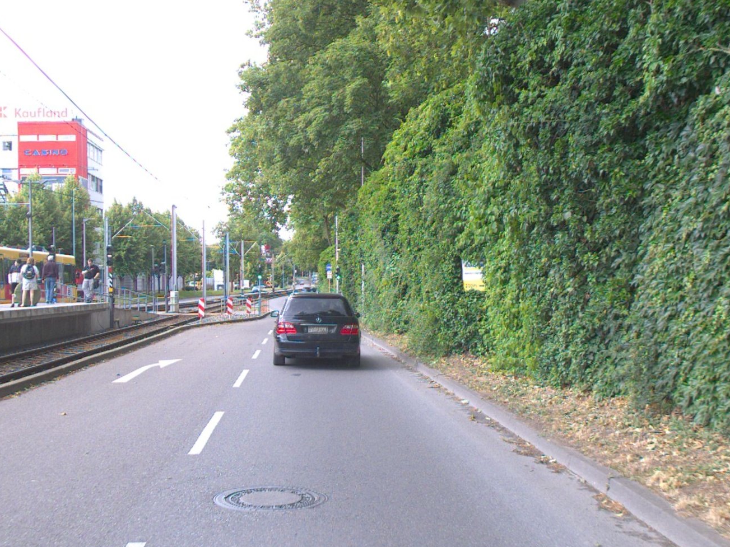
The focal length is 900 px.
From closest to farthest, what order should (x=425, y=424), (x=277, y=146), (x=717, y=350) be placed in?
(x=717, y=350) < (x=425, y=424) < (x=277, y=146)

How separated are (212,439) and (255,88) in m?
26.4

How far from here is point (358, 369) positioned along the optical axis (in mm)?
18080

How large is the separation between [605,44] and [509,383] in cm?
550

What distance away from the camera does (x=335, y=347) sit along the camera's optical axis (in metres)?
17.2

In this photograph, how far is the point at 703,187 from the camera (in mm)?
8246

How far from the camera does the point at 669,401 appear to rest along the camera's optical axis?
9215mm

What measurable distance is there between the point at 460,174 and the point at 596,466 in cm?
966

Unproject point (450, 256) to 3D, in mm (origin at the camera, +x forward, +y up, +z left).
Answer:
(17738, 319, -1655)

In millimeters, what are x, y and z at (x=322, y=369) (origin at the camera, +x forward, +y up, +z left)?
(17799, -1812, 842)

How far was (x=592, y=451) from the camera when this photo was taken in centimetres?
811

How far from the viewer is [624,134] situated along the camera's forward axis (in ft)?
31.4

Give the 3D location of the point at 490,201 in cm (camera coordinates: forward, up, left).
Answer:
(1456, 110, -201)

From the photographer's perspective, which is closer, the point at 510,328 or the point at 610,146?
the point at 610,146

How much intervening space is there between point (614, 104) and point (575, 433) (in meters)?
3.14

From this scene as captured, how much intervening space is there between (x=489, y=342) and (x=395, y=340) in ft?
29.8

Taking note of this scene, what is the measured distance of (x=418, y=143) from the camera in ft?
59.9

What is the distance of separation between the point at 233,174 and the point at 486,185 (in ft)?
120

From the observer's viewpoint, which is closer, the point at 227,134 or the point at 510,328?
the point at 510,328

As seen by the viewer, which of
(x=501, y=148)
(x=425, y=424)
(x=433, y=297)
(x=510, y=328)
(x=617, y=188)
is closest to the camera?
(x=617, y=188)

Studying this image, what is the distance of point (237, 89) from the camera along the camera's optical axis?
3584 centimetres

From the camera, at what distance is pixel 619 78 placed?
9087mm

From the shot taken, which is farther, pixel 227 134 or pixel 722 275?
pixel 227 134
